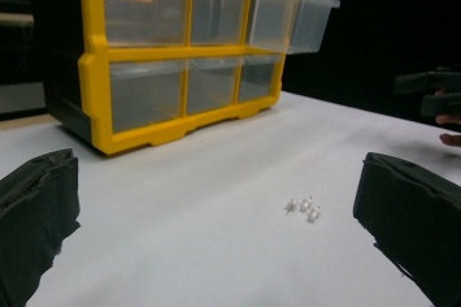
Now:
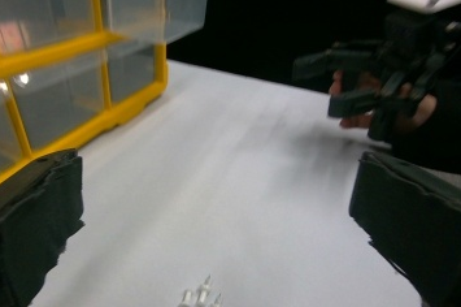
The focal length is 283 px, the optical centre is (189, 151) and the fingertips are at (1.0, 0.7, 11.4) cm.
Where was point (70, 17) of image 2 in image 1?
[221, 37]
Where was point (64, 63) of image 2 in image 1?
[218, 59]
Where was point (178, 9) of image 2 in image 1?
[302, 34]
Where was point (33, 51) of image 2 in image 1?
[204, 46]
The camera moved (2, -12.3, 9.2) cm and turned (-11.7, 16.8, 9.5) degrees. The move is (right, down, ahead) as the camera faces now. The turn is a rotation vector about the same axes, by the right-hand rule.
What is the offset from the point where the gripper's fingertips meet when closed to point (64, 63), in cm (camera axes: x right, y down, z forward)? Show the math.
Same point in image 1: (218, 59)
Lens distortion: small
With the camera's turn undone = (218, 59) rotated by (11.7, -16.8, -9.5) degrees = (110, -10)
Parallax in y = -10 − 63 = -73 px
Pixels from centre = -10 − 151 = -161 px
Depth = (focal length × move down − pixels from centre × move ahead) ÷ parallax = (283 × (-12.3) − (-161) × 9.2) ÷ (-73) = (-3480.9 − (-1481.2)) ÷ (-73) = -1999.7 ÷ (-73) = 27.4 cm
Right of the camera ≈ -12.3 cm
Down from the camera ≈ -8.6 cm
From the fingertips = (right, down, depth) − fingertips = (-12.3, -8.6, 27.4) − (1.0, 0.7, 11.4) = (-13.3, -9.3, 16.0) cm
Is that point where the fingertips would close? no
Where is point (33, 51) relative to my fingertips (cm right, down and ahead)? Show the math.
Same point in image 1: (204, 46)
Lens distortion: small
With the camera's turn undone = (204, 46) rotated by (11.7, -16.8, -9.5) degrees = (91, -26)
Parallax in y = -26 − 51 = -77 px
Pixels from centre = -26 − 151 = -177 px
Depth = (focal length × move down − pixels from centre × move ahead) ÷ parallax = (283 × (-12.3) − (-177) × 9.2) ÷ (-77) = (-3480.9 − (-1628.4)) ÷ (-77) = -1852.5 ÷ (-77) = 24.1 cm
Right of the camera ≈ -13.5 cm
Down from the camera ≈ -8.6 cm
From the fingertips = (right, down, depth) − fingertips = (-13.5, -8.6, 24.1) − (1.0, 0.7, 11.4) = (-14.5, -9.3, 12.7) cm
Is that point where the fingertips would close? no
